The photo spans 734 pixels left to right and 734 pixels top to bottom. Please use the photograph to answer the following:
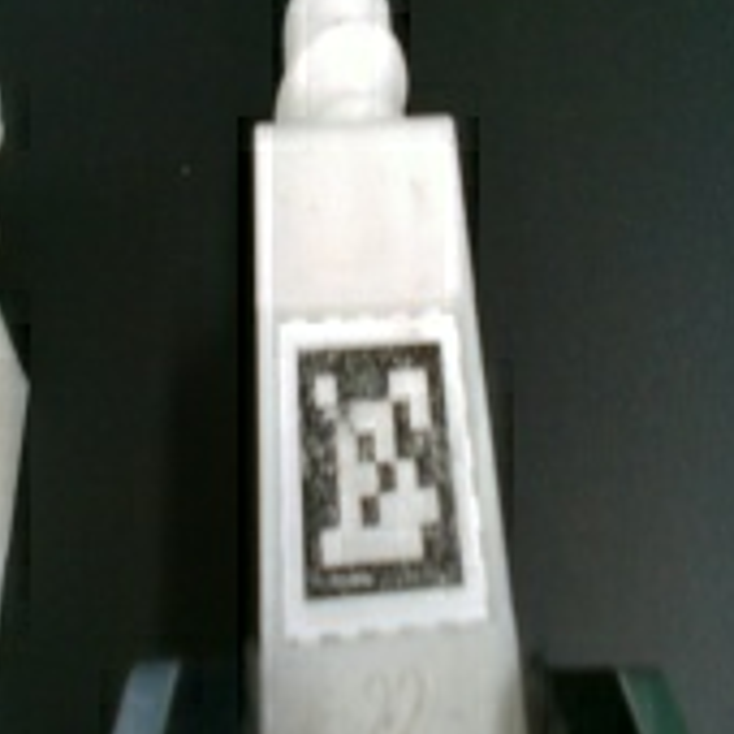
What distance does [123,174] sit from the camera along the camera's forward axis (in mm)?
134

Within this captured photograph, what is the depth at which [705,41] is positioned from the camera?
0.514 ft

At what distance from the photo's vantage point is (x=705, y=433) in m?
0.128

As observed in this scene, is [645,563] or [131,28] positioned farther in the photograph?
[131,28]

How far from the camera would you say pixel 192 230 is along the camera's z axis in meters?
0.131

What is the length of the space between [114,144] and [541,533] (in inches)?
3.64

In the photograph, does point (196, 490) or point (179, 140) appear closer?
point (196, 490)

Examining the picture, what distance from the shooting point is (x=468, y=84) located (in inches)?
5.82

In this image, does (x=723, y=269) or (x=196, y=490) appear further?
(x=723, y=269)

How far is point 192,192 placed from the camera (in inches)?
5.27

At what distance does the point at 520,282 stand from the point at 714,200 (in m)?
0.044

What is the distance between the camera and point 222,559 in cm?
11.3

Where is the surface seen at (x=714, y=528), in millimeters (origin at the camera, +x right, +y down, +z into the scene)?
(61, 16, 122)

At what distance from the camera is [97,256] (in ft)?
0.419

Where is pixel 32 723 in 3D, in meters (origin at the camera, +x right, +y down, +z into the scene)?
(-0.051, 0.030, 0.103)

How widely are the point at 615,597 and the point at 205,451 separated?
7.1 centimetres

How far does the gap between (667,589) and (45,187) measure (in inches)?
4.78

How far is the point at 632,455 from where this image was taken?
0.410 feet

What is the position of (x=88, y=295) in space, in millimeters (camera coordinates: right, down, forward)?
(-52, -7, 125)
